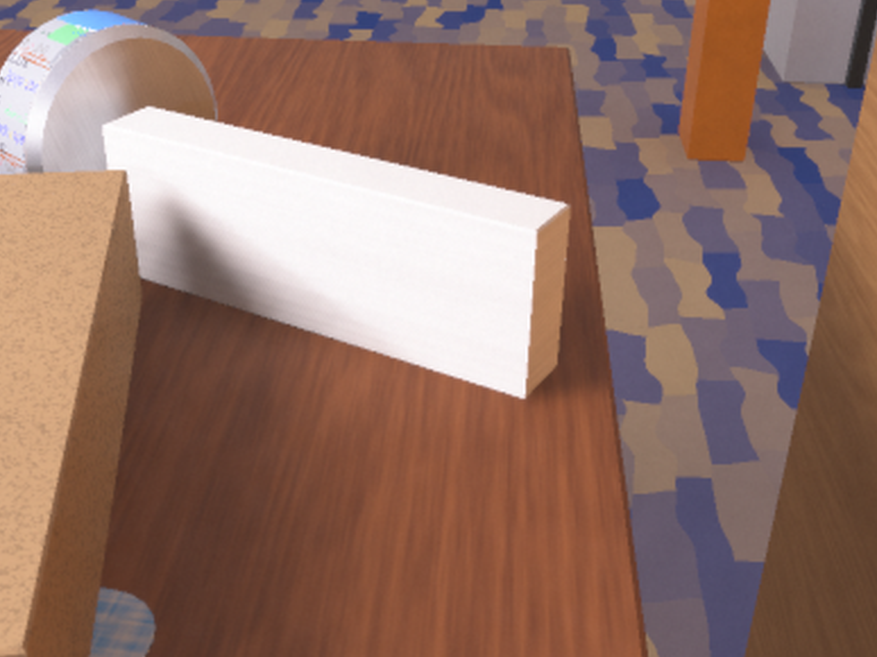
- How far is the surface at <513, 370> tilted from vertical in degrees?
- 0°
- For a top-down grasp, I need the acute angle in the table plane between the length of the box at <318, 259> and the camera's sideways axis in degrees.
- 30°
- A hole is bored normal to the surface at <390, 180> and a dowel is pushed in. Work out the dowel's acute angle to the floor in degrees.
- 90°
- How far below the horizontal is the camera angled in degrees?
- 29°
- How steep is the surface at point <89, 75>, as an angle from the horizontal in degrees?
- 90°
